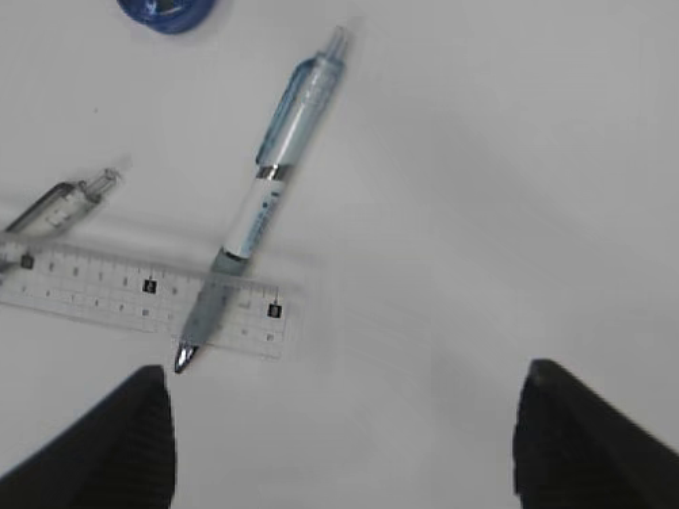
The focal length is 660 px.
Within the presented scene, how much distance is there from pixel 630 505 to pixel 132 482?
0.219 feet

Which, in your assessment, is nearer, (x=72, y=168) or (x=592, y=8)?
(x=592, y=8)

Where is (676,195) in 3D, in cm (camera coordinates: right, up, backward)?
(12.5, 2.2, -24.6)

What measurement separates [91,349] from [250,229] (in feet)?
0.295

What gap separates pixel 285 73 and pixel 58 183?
103 mm

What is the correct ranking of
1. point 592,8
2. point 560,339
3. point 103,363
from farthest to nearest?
point 103,363 > point 560,339 > point 592,8

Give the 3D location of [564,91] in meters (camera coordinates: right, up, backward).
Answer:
(0.083, 0.060, -0.245)

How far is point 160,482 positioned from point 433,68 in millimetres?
187

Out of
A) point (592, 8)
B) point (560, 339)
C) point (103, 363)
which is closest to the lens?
point (592, 8)

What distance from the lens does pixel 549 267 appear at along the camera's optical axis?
0.842 ft

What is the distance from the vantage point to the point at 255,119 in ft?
0.852

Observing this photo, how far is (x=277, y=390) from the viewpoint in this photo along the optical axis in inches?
10.94

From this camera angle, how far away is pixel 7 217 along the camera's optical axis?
278mm

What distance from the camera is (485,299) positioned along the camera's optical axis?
0.858 feet

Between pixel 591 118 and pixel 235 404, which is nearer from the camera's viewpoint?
pixel 591 118

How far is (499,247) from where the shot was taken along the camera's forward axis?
25.7cm

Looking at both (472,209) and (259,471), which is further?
(259,471)

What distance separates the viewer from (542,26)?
24.2cm

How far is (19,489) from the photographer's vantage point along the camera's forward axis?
80mm

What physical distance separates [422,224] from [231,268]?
0.077 metres

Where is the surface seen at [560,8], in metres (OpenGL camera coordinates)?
(0.080, 0.089, -0.241)

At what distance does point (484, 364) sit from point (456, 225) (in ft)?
0.188

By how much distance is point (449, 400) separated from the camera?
0.270m
